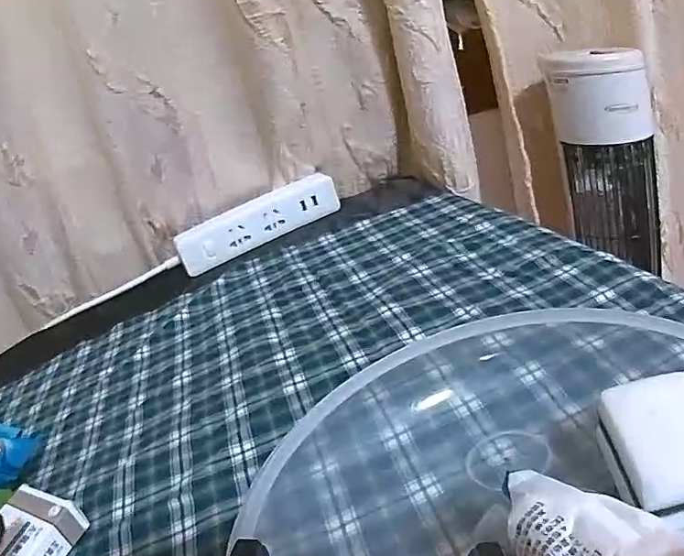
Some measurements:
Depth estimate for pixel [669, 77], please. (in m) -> About 0.664 m
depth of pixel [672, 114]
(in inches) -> About 27.0 in
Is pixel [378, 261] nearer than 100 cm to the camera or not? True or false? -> True
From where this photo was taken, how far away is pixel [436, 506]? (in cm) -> About 21.4 cm
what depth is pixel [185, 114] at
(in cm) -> About 58.0 cm
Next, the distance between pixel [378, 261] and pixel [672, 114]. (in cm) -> About 53.9 cm
